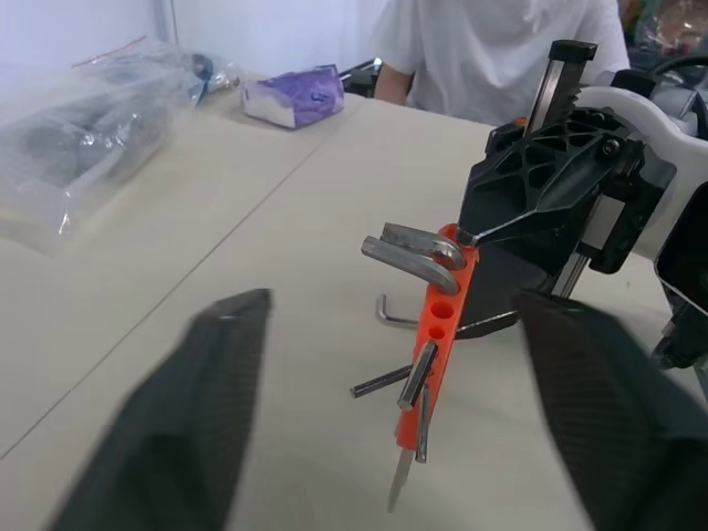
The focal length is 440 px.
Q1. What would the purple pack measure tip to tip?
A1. 13 centimetres

